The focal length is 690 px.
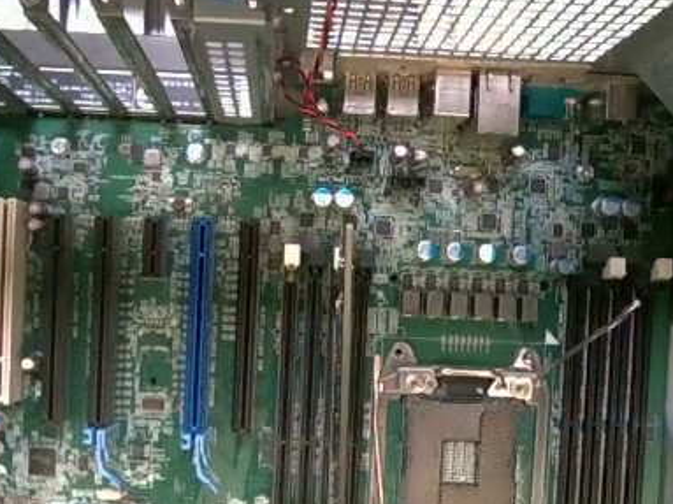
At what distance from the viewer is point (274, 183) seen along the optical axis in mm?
304

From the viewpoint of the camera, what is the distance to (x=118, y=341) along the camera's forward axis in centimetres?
29.3

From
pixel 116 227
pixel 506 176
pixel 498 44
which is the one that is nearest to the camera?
pixel 498 44

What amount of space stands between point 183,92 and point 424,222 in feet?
0.380

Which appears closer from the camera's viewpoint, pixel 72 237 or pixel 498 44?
pixel 498 44

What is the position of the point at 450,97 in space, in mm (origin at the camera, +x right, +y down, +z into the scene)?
(44, -60, 284)

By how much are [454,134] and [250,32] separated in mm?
133

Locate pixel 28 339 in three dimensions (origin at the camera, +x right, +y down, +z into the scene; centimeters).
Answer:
(-13.3, 3.8, 28.8)

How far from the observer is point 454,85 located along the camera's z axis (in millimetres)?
284

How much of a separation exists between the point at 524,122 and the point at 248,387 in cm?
16.6

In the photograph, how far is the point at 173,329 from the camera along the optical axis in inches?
11.61

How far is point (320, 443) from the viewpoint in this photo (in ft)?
0.965

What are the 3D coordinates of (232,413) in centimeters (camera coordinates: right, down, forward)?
(-4.4, 6.8, 28.5)

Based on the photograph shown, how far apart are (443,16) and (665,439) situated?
0.207 metres

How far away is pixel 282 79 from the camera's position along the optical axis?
288 millimetres

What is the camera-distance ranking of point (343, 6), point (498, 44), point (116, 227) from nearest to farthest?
1. point (343, 6)
2. point (498, 44)
3. point (116, 227)

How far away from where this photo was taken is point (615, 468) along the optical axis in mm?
305

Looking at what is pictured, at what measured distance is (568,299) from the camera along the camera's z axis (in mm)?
310

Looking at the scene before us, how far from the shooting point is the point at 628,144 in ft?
1.049

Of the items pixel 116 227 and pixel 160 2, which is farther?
pixel 116 227

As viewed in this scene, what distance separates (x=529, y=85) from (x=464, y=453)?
0.520 ft

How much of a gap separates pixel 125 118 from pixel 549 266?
195 millimetres

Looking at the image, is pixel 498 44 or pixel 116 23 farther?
pixel 498 44
